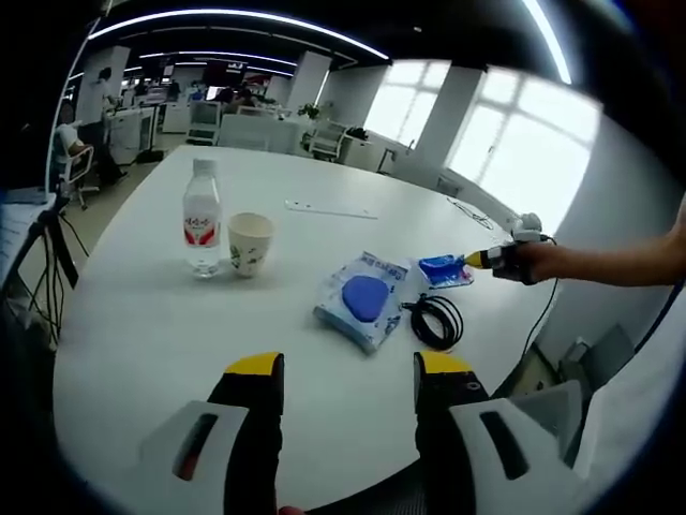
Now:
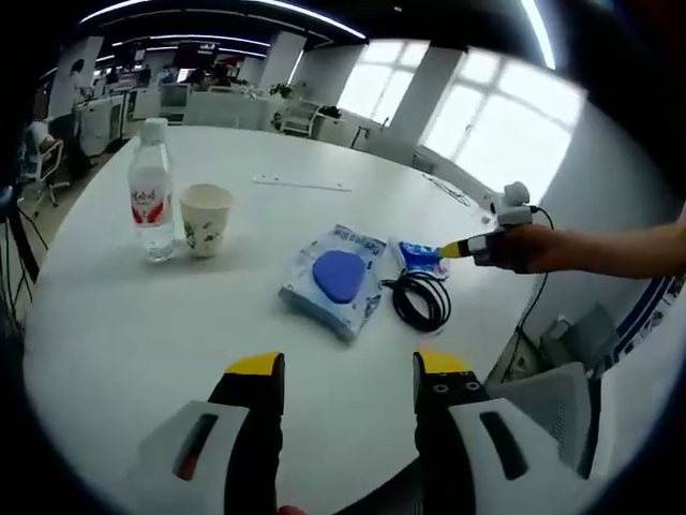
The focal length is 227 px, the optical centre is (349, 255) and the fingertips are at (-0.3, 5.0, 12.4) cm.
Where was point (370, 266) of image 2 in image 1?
[393, 290]
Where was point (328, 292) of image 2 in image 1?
[355, 312]
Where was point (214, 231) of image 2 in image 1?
[258, 255]
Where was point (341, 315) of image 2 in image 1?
[365, 331]
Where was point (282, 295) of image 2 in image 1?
[315, 313]
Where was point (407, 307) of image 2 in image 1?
[424, 328]
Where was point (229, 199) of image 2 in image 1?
[271, 228]
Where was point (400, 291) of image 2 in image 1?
[418, 313]
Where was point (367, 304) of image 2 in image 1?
[387, 323]
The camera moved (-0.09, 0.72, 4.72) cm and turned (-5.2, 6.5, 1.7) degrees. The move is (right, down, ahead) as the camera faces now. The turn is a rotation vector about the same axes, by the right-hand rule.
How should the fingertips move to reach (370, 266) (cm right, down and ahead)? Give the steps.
In image 1: (393, 290)
Lens distortion: small
With the camera's turn undone = (393, 290) rotated by (5.2, -6.5, -1.7) degrees = (367, 268)
Parallax in x = 367 − 370 = -3 px, too small to triangulate
Estimated depth ≈ 36.9 cm
Right of the camera = (x − centre x) × depth / focal length = (370 − 349) × 36.9 / 227 = 3.4 cm
Down from the camera = (y − centre y) × depth / focal length = (266 − 255) × 36.9 / 227 = 1.8 cm
Offset = (right, down, depth) − fingertips = (3.4, 1.8, 36.9) − (-0.3, 5.0, 12.4) = (3.7, -3.2, 24.5) cm
Between the fingers? no
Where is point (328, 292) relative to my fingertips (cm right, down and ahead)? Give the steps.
In image 1: (355, 312)
Lens distortion: small
With the camera's turn undone = (355, 312) rotated by (5.2, -6.5, -1.7) degrees = (331, 291)
Parallax in x = 331 − 328 = 3 px, too small to triangulate
Estimated depth ≈ 28.8 cm
Right of the camera = (x − centre x) × depth / focal length = (328 − 349) × 28.8 / 227 = -2.7 cm
Down from the camera = (y − centre y) × depth / focal length = (292 − 255) × 28.8 / 227 = 4.7 cm
Offset = (right, down, depth) − fingertips = (-2.7, 4.7, 28.8) − (-0.3, 5.0, 12.4) = (-2.4, -0.3, 16.4) cm
Between the fingers? no
